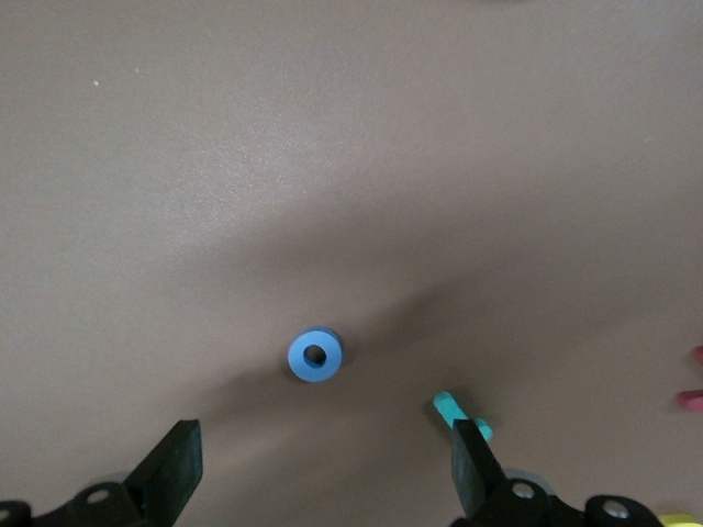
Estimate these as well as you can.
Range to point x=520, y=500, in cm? Around 10.0cm.
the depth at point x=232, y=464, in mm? Around 211mm.
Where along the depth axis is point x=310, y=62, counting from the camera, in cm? Around 19.0cm.
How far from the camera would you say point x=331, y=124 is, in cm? Around 19.4cm.
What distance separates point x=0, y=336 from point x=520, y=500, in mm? Around 224mm.
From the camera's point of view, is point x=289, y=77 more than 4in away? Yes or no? Yes.
